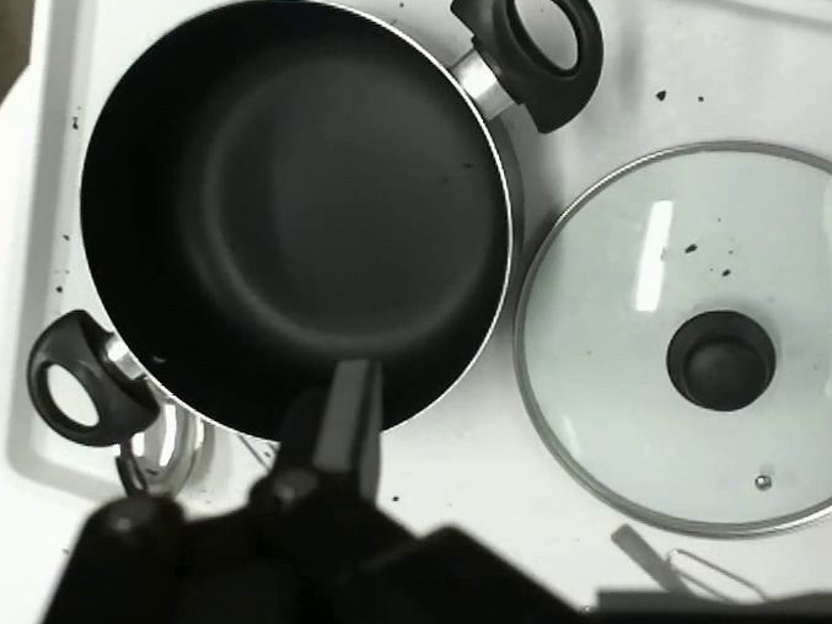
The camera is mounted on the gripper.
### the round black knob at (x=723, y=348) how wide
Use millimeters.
60 millimeters

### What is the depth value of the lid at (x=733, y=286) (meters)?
0.54 meters

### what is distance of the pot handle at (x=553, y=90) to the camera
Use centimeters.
43 centimeters

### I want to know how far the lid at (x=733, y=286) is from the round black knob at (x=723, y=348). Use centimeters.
6 centimeters

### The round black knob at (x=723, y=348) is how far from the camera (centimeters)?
50 centimeters

